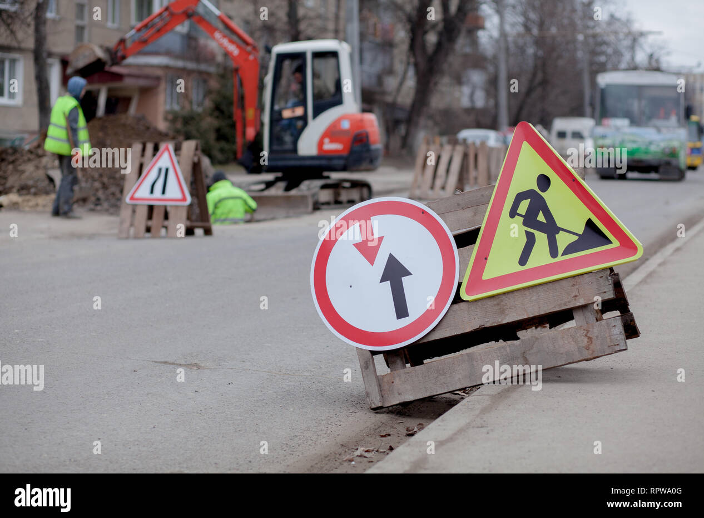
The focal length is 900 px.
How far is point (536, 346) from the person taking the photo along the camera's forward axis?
15.5ft

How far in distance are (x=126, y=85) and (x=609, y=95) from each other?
18206 millimetres

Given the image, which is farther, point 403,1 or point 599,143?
point 403,1

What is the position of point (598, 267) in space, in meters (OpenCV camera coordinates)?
(1.28, 0.05, 4.67)

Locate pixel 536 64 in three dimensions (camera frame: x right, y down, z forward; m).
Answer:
(11.46, -12.10, 55.81)

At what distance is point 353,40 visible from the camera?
79.8 feet

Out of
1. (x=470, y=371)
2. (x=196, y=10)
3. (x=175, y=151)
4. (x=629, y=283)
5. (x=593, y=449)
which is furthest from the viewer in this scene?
(x=196, y=10)

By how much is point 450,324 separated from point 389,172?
31197 millimetres

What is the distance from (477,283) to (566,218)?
616 millimetres

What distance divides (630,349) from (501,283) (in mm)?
1609

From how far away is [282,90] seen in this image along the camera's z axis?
18674 millimetres

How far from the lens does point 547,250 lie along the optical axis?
477 cm

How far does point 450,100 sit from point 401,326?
211ft

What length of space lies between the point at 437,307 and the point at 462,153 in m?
17.3

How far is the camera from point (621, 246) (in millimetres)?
4752

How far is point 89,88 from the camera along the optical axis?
1338 inches

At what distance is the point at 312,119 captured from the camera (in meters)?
18.6

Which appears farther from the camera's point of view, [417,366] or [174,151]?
[174,151]

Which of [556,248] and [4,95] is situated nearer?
[556,248]

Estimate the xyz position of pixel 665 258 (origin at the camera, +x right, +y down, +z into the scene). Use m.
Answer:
(3.62, -0.01, 10.35)

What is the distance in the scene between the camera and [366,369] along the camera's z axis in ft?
15.6

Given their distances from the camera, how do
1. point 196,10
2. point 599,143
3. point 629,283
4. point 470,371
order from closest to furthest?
1. point 470,371
2. point 629,283
3. point 196,10
4. point 599,143

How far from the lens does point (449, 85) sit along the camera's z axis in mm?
59223
